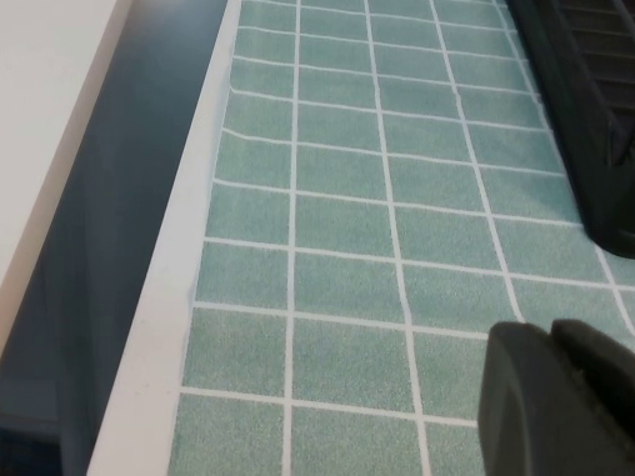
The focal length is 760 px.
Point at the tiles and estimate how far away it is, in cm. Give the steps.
Location: (354, 190)
Opposite edges: (208, 213), (589, 240)
Span in pixels = √((589 - 208)² + (240 - 213)²) = 382 px
Real span ≈ 19.7 cm
Distance = focal length · real span / span in pixels = 760 · 19.7 / 382 = 39.2 cm
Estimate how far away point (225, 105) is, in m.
0.46
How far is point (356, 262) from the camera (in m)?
0.37
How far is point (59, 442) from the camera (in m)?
1.01
